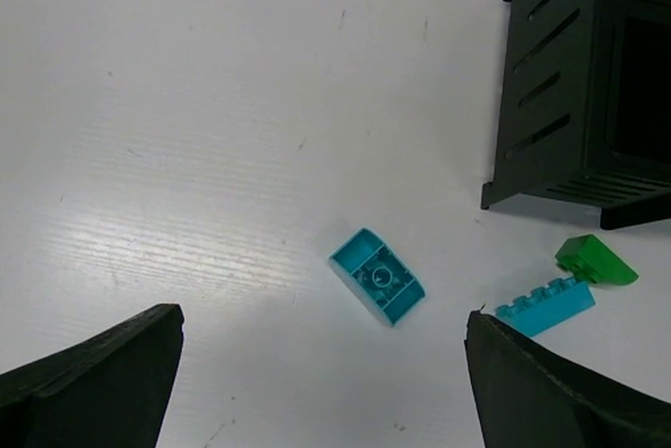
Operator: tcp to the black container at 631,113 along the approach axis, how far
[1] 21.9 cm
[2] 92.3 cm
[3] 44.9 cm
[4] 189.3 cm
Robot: [1] 21.9 cm
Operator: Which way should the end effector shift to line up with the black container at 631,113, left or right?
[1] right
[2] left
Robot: [1] right
